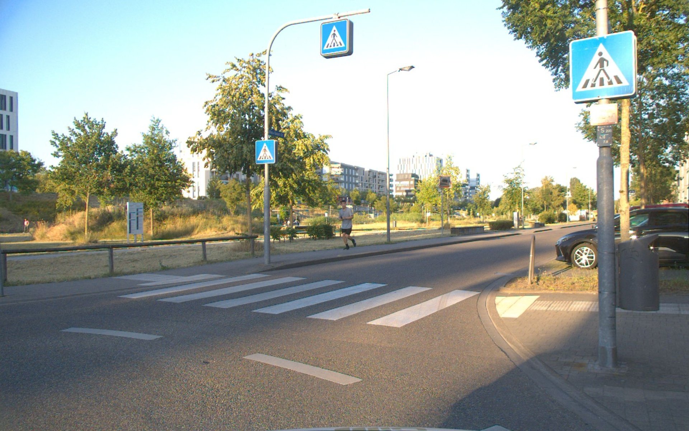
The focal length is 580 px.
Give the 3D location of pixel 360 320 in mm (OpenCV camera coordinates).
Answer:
(148, 1458, 8173)

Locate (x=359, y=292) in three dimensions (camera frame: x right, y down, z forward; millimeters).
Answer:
(169, 1467, 11052)

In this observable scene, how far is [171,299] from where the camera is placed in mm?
10080

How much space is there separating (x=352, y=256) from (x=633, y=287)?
30.7 feet

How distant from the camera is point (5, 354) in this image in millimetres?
6315

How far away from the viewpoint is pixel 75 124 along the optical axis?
3070 cm

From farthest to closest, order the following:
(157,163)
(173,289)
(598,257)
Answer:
(157,163) > (598,257) > (173,289)

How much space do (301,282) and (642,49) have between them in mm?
8522

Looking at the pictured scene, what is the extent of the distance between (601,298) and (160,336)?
23.4ft

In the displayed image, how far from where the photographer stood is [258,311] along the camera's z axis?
8.95 metres

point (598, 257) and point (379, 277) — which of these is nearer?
point (379, 277)

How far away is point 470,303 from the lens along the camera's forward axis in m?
9.89

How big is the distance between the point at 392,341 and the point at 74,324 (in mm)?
4432

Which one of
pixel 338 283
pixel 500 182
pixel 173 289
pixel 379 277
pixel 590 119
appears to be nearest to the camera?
pixel 173 289

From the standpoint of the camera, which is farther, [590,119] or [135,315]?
[590,119]

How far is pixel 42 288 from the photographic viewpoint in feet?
38.7

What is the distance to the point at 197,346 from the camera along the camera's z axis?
6.69 metres

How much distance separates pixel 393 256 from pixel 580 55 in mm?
13663

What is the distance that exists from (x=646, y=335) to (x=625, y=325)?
607 mm

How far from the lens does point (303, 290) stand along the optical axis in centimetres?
1134

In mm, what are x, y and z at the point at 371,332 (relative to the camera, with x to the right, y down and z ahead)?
(280, 1477, 7445)

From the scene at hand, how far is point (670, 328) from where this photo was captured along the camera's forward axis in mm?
7268
